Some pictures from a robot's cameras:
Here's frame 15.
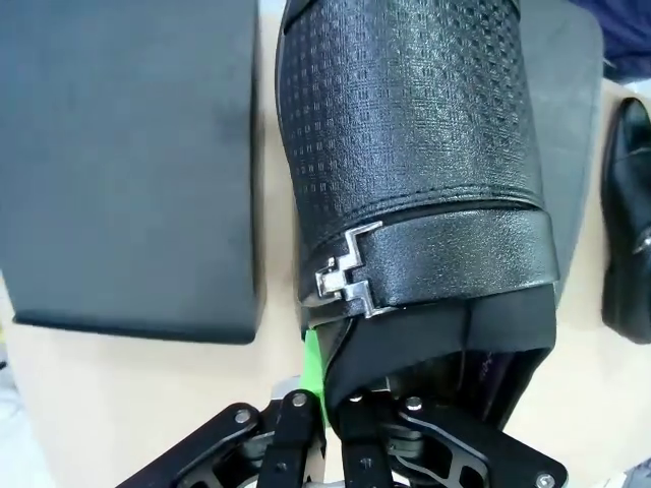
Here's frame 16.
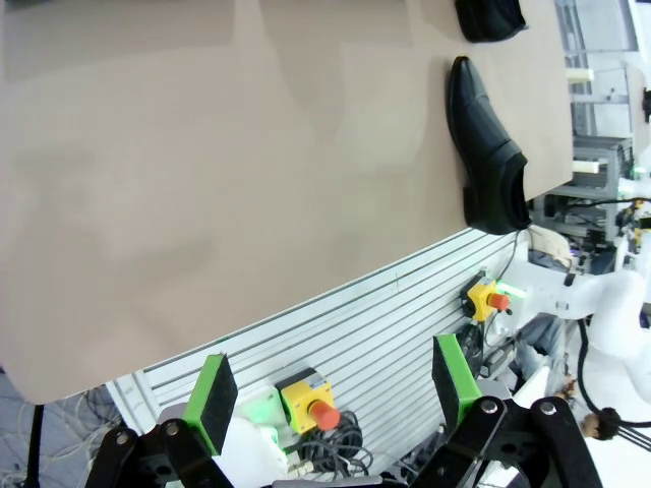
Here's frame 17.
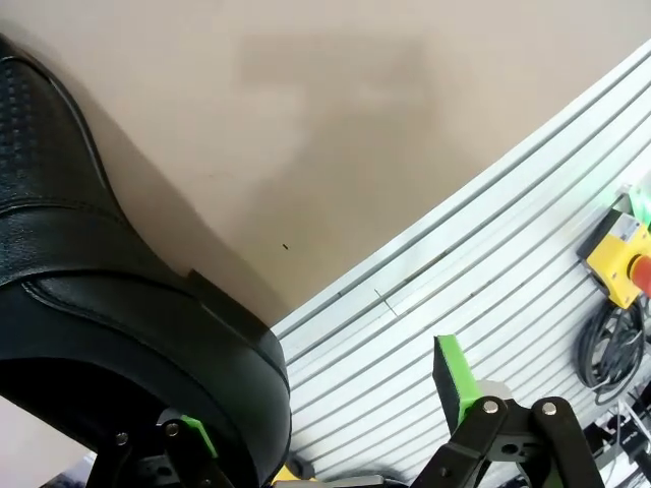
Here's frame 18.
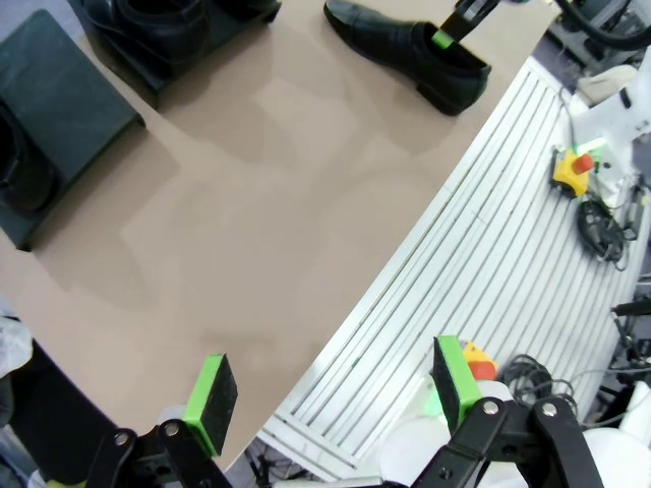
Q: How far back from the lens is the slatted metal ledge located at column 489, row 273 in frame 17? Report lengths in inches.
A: 13.8 inches
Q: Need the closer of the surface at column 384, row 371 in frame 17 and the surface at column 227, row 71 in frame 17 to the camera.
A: the surface at column 227, row 71 in frame 17
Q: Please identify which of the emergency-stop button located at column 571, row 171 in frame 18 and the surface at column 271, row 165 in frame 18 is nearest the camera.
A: the surface at column 271, row 165 in frame 18
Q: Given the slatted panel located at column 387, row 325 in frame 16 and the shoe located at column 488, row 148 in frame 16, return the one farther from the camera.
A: the slatted panel
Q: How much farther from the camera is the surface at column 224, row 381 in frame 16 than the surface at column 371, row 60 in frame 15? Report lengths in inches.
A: 1.9 inches
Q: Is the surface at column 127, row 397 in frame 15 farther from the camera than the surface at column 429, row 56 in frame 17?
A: yes
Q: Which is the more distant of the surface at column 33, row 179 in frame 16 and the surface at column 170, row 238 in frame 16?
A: the surface at column 170, row 238 in frame 16
